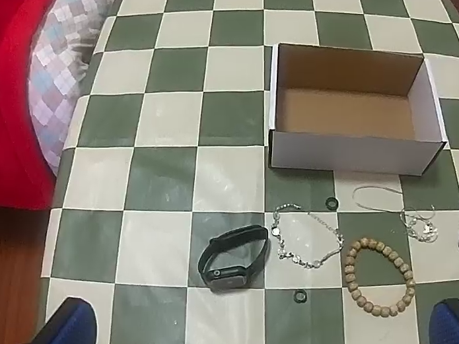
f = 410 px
Going by the image alone, is the cardboard box at <347, 111> on the right or the left of the black watch? right
Please say whether the black watch is narrow enough for gripper fingers that open to 180 mm. Yes
To get the black watch onto the cardboard box at <347, 111>, is the required image direction down or up? up
